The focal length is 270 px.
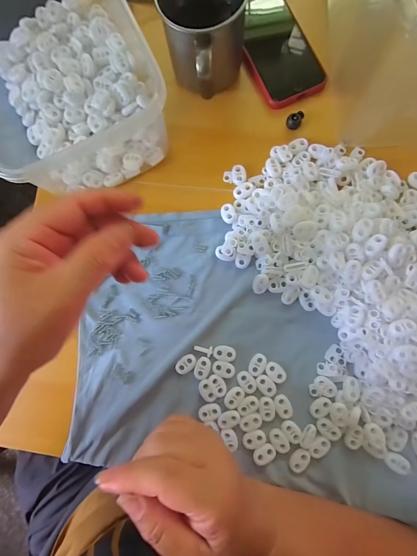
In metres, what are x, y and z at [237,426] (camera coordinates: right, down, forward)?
(0.029, 0.145, 0.263)

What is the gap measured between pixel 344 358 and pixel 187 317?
0.160 m

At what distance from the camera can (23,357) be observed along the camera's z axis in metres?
0.146

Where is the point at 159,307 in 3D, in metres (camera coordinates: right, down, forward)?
(-0.051, 0.031, 0.282)

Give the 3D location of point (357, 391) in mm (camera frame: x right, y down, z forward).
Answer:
(140, 107, 253)

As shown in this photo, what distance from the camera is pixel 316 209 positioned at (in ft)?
0.852

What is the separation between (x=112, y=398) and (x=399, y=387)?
0.272 m

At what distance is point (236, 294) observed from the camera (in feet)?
0.904

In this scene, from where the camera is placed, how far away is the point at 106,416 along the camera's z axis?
0.273 meters

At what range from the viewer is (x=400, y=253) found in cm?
24.4

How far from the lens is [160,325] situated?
28.0 cm

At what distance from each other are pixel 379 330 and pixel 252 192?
0.179 meters

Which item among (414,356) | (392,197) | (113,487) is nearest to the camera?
(113,487)

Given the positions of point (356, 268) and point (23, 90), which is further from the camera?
point (23, 90)

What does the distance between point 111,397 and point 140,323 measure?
8.0 centimetres

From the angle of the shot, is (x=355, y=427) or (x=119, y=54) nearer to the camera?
(x=355, y=427)

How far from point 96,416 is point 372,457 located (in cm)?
27.0

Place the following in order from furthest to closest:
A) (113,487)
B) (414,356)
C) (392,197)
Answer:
(392,197) → (414,356) → (113,487)

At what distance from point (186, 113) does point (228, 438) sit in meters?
0.353

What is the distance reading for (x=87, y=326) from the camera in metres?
0.285

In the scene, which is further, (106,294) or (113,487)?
(106,294)

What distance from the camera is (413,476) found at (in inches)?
9.68

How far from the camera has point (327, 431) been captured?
25.4 cm
